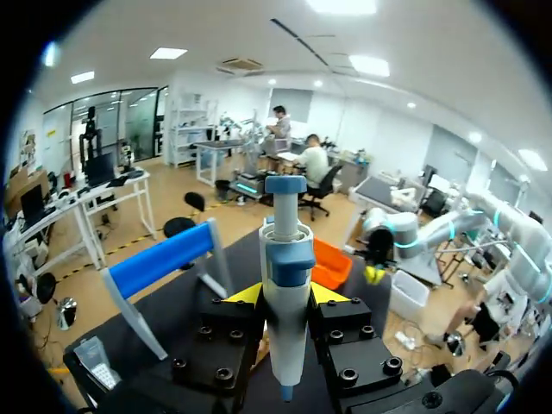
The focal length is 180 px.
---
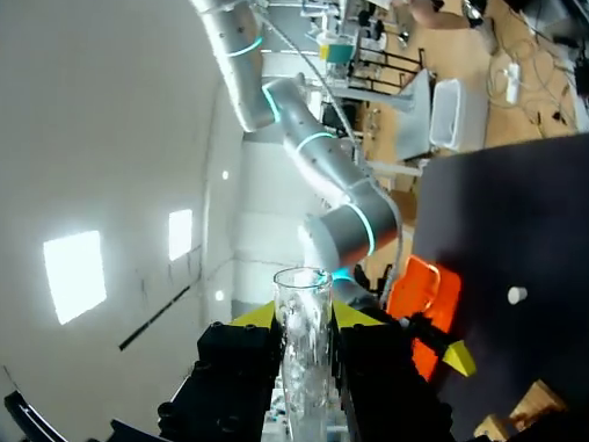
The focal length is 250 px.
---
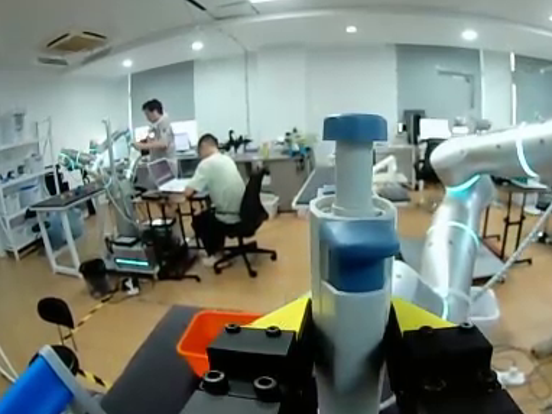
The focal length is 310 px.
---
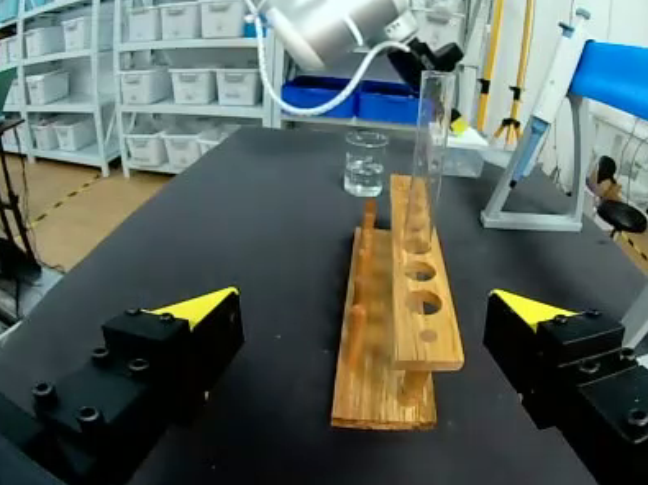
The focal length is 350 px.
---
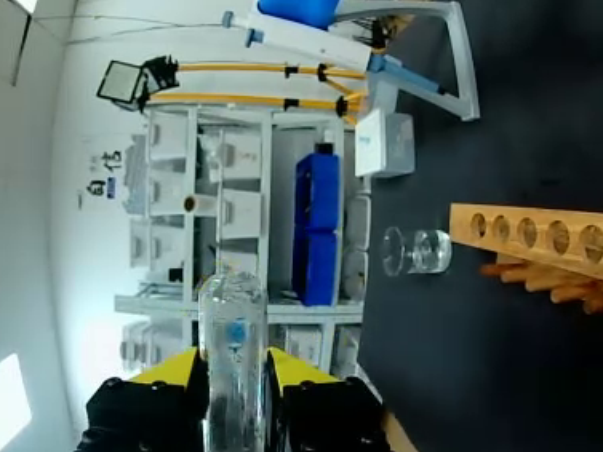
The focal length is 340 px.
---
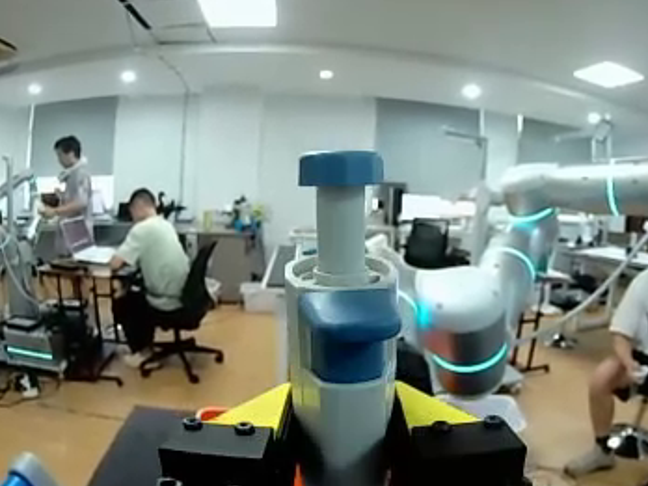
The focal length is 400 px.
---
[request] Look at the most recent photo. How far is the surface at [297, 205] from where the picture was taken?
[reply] 5.37 m
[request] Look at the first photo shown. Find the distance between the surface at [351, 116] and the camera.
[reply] 4.44 m
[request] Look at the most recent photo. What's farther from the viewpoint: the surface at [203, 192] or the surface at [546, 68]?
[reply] the surface at [203, 192]
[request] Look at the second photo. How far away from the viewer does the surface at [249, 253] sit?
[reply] 5.48 m
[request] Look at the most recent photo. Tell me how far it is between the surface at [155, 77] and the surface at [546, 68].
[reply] 4.49 m
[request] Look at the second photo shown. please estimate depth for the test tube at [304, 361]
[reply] 0.09 m
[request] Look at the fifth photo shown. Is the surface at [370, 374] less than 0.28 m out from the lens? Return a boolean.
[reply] false
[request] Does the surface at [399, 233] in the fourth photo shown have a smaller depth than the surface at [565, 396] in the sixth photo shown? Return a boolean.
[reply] true
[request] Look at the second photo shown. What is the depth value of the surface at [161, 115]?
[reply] 2.21 m
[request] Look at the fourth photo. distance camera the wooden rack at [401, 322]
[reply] 0.18 m
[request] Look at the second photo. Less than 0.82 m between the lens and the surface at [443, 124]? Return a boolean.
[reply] false
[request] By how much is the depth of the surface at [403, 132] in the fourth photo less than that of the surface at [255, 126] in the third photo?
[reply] 3.29 m
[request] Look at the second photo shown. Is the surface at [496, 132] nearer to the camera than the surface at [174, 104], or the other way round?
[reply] the surface at [496, 132]
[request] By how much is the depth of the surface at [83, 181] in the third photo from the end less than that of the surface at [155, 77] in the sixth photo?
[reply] 1.98 m
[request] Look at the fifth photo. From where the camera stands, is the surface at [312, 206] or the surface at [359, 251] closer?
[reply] the surface at [312, 206]
